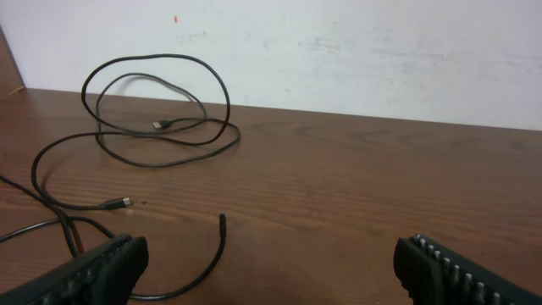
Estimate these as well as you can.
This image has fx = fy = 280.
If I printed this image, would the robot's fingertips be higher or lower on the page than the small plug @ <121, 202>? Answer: lower
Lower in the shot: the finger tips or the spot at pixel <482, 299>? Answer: the spot at pixel <482, 299>
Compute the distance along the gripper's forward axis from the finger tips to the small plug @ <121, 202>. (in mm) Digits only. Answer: 194
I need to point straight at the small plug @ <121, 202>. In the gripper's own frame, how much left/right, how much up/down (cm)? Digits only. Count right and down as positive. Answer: (-18.0, 12.4)
